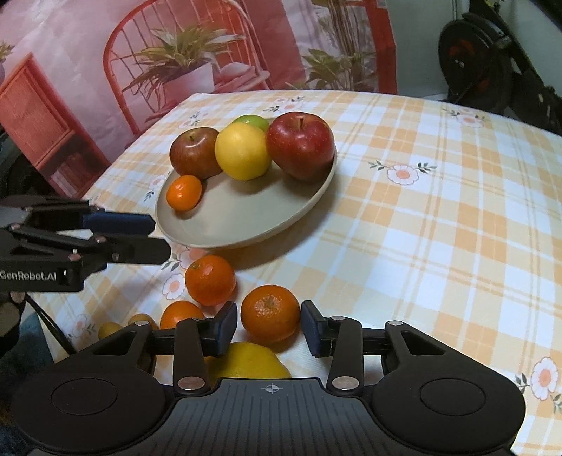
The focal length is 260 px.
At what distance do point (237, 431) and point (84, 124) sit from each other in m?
0.783

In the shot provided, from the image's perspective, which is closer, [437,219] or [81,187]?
[437,219]

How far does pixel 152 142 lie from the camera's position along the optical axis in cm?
45.5

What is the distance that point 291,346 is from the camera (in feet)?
0.539

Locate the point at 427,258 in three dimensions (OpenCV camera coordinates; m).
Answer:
(0.115, 0.009, 0.166)

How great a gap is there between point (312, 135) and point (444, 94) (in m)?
1.504

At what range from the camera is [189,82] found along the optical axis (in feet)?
1.903

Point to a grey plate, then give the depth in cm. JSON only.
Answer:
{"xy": [246, 218], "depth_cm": 24.2}

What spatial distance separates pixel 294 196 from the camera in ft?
0.775

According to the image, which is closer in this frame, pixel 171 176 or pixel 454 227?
pixel 454 227

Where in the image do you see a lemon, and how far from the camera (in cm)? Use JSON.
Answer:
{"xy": [248, 361], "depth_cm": 11.1}

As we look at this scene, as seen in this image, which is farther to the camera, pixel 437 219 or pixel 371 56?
pixel 371 56

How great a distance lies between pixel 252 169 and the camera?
0.794ft

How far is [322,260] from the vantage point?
0.640ft

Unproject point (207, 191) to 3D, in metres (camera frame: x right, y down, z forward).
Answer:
(-0.069, -0.060, 0.284)

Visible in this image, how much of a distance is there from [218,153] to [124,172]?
28.3 centimetres

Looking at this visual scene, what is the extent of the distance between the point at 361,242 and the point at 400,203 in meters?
0.054

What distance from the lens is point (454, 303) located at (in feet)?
0.459

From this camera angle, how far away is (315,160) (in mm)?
206
